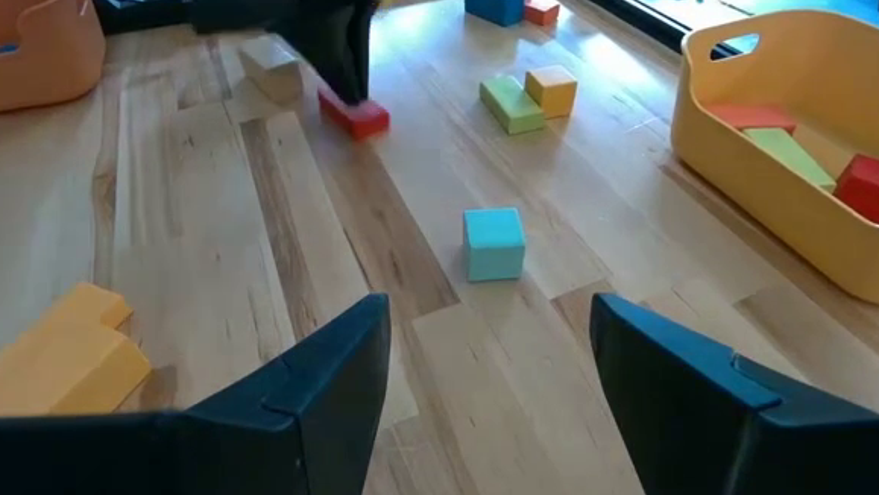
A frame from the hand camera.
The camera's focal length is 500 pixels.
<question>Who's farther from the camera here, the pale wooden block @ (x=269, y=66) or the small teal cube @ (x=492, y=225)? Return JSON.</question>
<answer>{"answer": "pale wooden block"}</answer>
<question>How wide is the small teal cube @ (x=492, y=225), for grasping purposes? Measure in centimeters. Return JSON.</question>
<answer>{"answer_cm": 3.1}</answer>
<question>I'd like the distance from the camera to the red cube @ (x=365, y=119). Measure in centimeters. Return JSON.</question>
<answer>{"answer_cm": 36.6}</answer>
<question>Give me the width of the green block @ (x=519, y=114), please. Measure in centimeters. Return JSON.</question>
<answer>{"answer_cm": 3.2}</answer>
